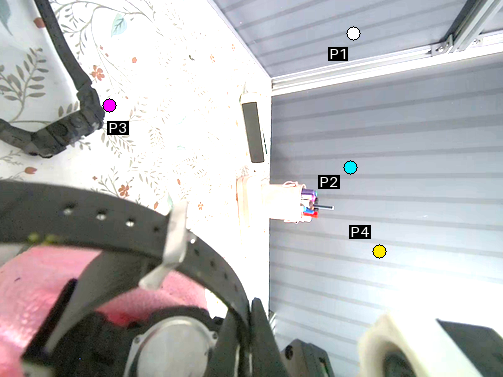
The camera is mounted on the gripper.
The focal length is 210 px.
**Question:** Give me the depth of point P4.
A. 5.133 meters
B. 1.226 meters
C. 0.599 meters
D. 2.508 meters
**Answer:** C. 0.599 meters

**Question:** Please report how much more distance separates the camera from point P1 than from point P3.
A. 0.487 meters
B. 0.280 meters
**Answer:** B. 0.280 meters

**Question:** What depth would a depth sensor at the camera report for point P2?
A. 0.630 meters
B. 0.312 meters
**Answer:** A. 0.630 meters

